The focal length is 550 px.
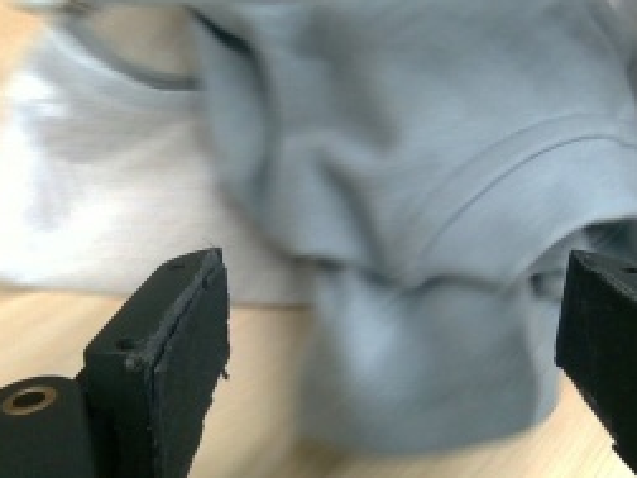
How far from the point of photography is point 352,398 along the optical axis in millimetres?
142

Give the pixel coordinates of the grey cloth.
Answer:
[443,188]

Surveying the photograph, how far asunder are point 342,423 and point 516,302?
56 millimetres

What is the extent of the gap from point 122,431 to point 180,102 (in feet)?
0.47

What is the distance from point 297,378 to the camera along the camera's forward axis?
15.6 cm

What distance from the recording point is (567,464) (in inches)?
5.93

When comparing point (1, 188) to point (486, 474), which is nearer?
point (486, 474)

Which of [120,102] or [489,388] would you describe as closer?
[489,388]

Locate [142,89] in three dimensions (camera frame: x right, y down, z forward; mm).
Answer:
(-57, -49, 184)

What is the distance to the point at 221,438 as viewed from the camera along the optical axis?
147 mm

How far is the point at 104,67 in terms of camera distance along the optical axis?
182mm

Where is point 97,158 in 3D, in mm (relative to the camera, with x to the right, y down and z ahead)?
(-71, -26, 182)

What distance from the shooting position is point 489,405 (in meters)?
0.14

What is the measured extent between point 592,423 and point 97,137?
178 millimetres

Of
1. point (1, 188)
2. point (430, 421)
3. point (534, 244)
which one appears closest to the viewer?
point (534, 244)

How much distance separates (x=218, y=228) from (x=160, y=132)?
3.9 cm

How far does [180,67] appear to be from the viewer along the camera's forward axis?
0.18 m

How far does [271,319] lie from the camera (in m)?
0.16
